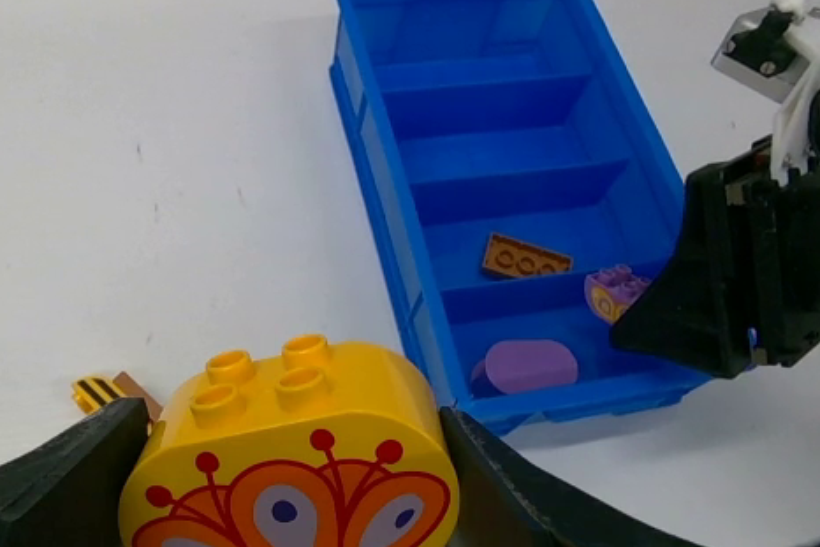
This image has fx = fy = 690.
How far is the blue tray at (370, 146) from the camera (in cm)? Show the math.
Real span ≈ 20.6 cm
Edge pixels: (374, 228), (667, 149)
Apparent span = √((667 − 374)² + (228 − 149)²) = 303 px
Depth = focal length × real span / apparent span = 690 × 20.6 / 303 = 46.9 cm
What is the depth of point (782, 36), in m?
0.281
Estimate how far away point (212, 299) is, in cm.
48.5
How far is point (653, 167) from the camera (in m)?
0.467
